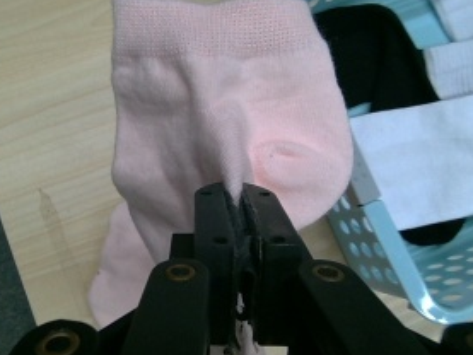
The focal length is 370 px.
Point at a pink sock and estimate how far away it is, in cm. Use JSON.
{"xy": [231, 108], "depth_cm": 12.9}
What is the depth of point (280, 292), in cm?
8.0
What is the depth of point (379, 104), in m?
0.260
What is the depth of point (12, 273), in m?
0.848
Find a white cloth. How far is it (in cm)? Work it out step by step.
Pixel: (461, 154)
Edge pixels: (452, 100), (470, 213)
Apparent size = sqrt((470 - 452)**2 + (213 - 100)**2) = 114 px
Actual size ~ 7.6 cm
Depth = focal length * actual size / apparent size = 370 * 7.6 / 114 = 24.7 cm
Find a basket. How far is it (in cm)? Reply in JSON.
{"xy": [456, 277], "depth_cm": 20.5}
